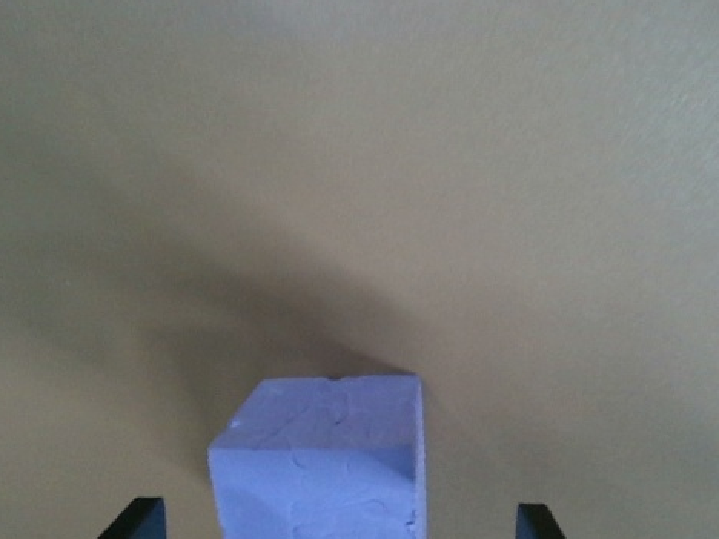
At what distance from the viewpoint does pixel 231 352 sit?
0.726 ft

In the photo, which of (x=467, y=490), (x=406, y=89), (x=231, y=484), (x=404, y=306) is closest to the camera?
(x=231, y=484)

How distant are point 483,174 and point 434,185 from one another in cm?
1.6

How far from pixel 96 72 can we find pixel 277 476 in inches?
5.47

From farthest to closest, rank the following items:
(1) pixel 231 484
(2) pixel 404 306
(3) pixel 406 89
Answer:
(2) pixel 404 306 → (3) pixel 406 89 → (1) pixel 231 484

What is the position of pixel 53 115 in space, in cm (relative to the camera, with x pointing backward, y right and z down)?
(-20.1, -10.0, -5.0)

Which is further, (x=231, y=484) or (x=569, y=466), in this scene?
(x=569, y=466)

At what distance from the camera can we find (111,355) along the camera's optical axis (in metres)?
0.227

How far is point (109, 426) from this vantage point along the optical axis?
0.779ft

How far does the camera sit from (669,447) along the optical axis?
0.699 feet

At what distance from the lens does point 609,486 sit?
0.221 meters

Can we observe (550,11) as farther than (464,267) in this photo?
No

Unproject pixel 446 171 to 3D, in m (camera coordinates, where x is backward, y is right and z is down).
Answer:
(-0.192, 0.028, -0.031)

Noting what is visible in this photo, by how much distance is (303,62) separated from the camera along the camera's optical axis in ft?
0.615

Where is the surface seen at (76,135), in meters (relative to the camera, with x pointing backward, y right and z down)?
(-0.203, -0.094, -0.044)

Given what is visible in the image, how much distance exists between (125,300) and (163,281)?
0.057ft

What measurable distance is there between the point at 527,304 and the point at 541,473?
0.232ft

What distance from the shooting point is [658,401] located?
20.8 cm

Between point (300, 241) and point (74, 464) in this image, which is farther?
point (74, 464)

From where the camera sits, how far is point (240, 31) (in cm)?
18.7

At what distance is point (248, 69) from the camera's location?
0.623ft

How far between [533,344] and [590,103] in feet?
0.267

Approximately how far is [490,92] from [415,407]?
99 millimetres
